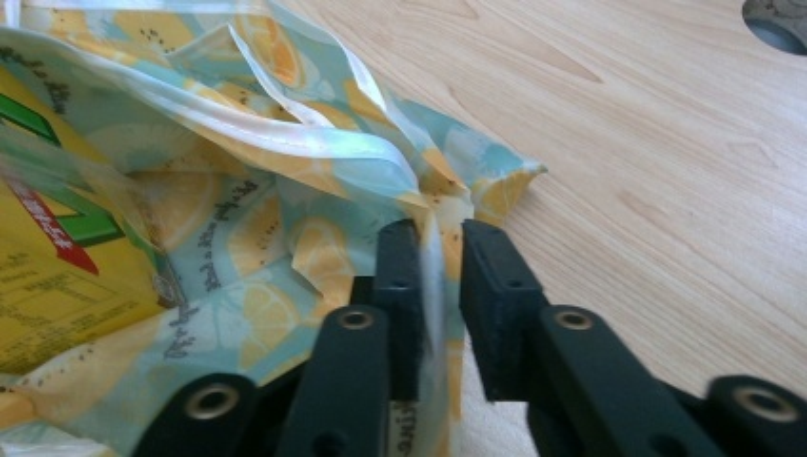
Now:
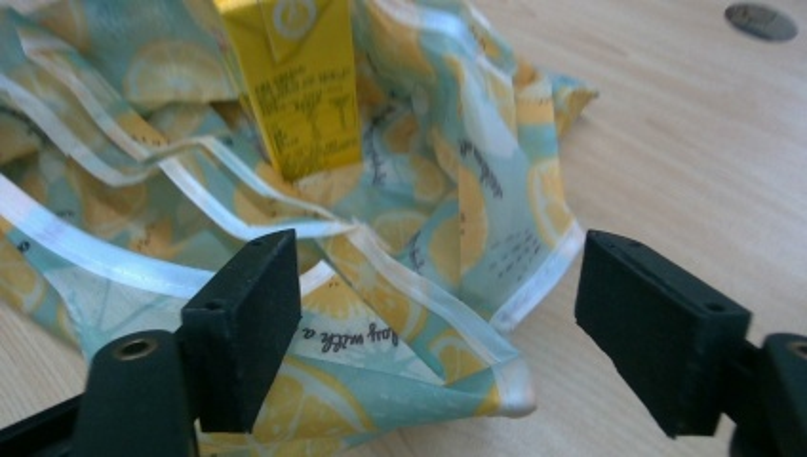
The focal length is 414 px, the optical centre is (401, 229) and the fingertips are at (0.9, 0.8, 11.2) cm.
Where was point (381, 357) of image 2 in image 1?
out of view
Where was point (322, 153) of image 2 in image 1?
[72, 330]
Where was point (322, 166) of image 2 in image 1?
[87, 340]
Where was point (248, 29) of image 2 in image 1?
out of view
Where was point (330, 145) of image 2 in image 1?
[81, 321]
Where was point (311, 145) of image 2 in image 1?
[37, 331]
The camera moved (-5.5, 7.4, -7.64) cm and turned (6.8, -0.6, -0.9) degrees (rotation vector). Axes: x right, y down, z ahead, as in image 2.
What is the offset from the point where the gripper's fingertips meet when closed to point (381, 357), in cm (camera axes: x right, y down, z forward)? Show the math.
In image 1: out of view, so can't triangulate
Depth ≈ 12.7 cm
Right of the camera = (x − centre x) × depth ÷ focal length = (381 − 401) × 12.7 ÷ 414 = -0.6 cm
Down from the camera = (y − centre y) × depth ÷ focal length = (357 − 229) × 12.7 ÷ 414 = 3.9 cm
Offset = (right, down, depth) − fingertips = (-0.6, 3.9, 12.7) − (0.9, 0.8, 11.2) = (-1.5, 3.1, 1.5) cm
Between the fingers? no
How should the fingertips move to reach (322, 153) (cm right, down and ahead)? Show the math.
In image 1: (72, 330)
Lens distortion: small
Corrected for the turn = (72, 330) rotated by (-6.8, 0.6, 0.9) degrees = (65, 377)
Parallax in x = 65 − 322 = -257 px
Pixels from centre = 65 − 401 = -336 px
Depth = (focal length × move right − pixels from centre × move ahead) ÷ parallax = (414 × (-5.5) − (-336) × (-7.64)) ÷ (-257) = (-2277 − 2567.04) ÷ (-257) = -4844.04 ÷ (-257) = 18.8 cm
Right of the camera = (x − centre x) × depth ÷ focal length = (322 − 401) × 18.8 ÷ 414 = -3.6 cm
Down from the camera = (y − centre y) × depth ÷ focal length = (153 − 229) × 18.8 ÷ 414 = -3.5 cm
Offset = (right, down, depth) − fingertips = (-3.6, -3.5, 18.8) − (0.9, 0.8, 11.2) = (-4.5, -4.3, 7.6) cm
Between the fingers? no
